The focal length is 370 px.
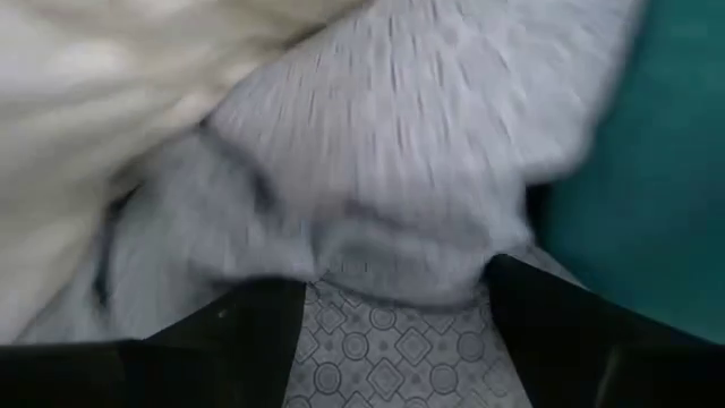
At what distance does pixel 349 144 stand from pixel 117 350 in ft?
0.20

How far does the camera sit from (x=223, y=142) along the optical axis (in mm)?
89

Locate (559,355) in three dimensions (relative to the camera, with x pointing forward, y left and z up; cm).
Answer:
(7.4, -3.9, -3.0)

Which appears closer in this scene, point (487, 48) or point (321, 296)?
point (487, 48)

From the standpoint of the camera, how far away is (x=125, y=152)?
89mm

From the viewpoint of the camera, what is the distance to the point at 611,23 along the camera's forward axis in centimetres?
7.9

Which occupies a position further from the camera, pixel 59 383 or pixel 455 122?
pixel 455 122

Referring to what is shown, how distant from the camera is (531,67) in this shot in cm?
8.3

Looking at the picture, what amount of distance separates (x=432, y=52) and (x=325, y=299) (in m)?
0.07

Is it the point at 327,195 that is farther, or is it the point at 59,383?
the point at 327,195

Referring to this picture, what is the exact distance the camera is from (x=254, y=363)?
0.07 metres

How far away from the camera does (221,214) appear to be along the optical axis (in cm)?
9.2

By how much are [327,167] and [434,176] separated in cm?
2.5

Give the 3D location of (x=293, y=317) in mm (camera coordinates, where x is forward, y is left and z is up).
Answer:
(91, 18, -28)

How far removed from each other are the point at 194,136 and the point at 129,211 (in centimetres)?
2.9

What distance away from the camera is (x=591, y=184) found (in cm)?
9.2

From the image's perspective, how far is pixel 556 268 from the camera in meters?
0.10

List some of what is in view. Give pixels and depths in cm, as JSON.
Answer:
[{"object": "pale grey-blue garment", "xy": [395, 227], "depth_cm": 9.1}]
